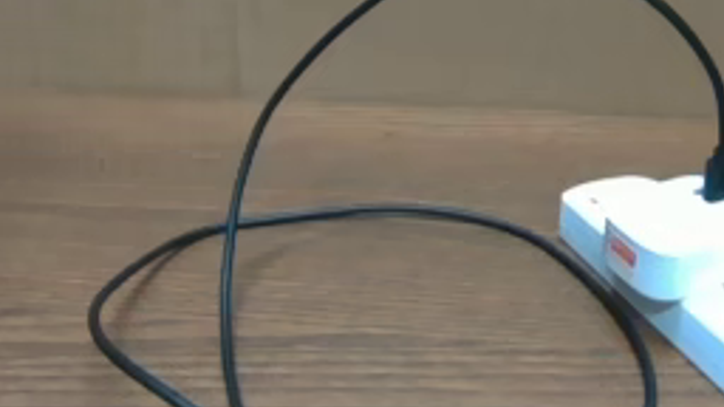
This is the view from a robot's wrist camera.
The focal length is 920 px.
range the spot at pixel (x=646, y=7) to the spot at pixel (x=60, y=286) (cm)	39.2
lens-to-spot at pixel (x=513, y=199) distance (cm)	51.7
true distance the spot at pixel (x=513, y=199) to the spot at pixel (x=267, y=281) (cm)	15.2
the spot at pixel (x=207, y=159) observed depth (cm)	56.6
